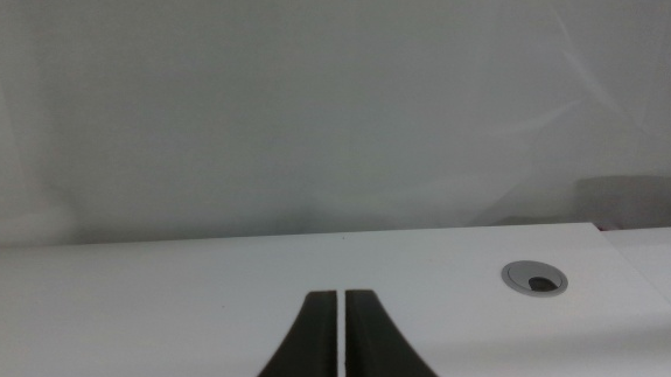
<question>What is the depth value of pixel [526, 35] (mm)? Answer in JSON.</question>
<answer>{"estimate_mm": 547}</answer>
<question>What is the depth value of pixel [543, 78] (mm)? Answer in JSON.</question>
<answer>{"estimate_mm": 570}</answer>
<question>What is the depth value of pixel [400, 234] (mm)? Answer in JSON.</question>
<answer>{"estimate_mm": 583}</answer>
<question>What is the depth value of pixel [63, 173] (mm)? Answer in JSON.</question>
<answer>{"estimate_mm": 548}</answer>
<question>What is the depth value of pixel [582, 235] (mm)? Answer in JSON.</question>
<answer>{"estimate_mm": 573}</answer>
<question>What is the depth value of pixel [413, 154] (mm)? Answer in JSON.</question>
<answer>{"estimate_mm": 584}</answer>
